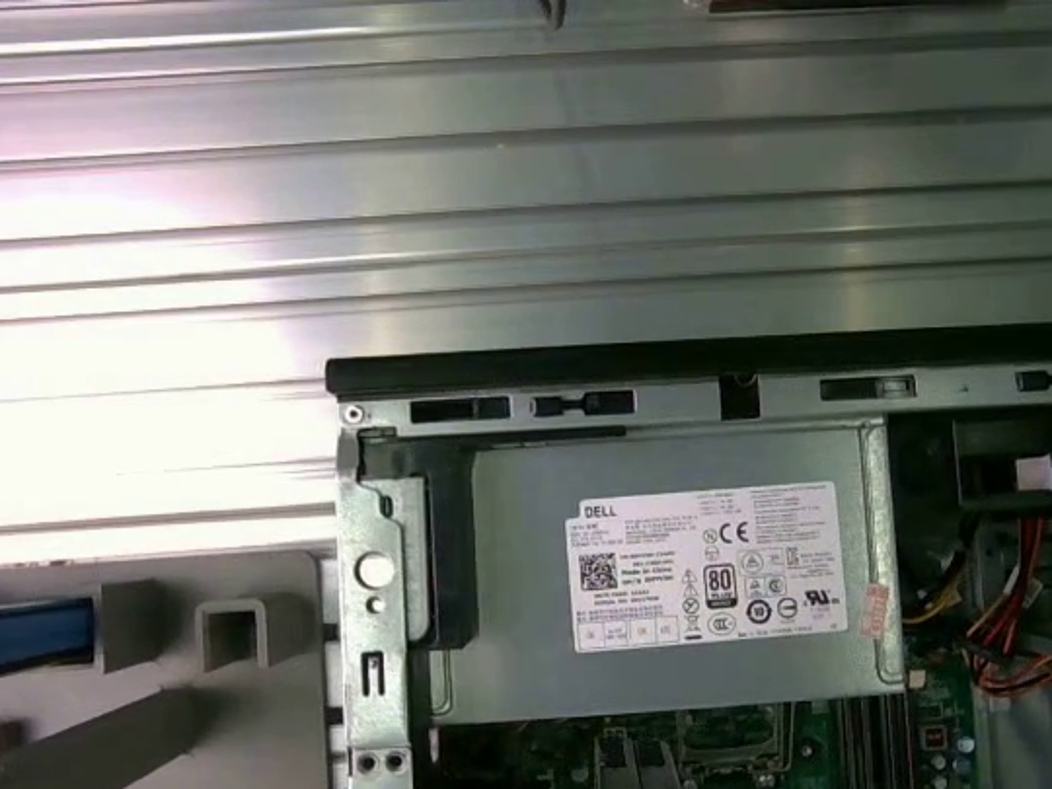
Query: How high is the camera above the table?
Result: 369 mm
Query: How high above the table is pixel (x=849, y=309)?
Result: 0 mm
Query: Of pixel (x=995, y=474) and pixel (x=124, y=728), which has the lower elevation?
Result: Pixel (x=124, y=728)
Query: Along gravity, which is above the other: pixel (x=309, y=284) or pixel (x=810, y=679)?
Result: Pixel (x=810, y=679)
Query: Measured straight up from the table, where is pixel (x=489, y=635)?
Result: 152 mm
